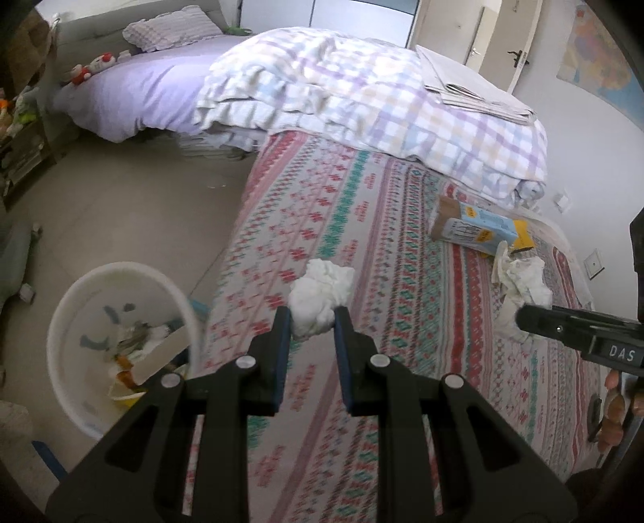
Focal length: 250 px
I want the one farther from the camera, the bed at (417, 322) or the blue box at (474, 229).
blue box
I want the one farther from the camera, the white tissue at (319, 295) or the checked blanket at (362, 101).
checked blanket
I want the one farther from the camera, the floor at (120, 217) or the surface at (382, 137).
floor at (120, 217)
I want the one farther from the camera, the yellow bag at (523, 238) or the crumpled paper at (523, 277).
yellow bag
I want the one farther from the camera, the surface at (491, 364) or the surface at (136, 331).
surface at (136, 331)
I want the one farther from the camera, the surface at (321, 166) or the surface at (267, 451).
surface at (321, 166)
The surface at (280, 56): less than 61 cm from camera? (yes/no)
yes
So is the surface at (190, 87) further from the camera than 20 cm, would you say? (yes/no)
yes
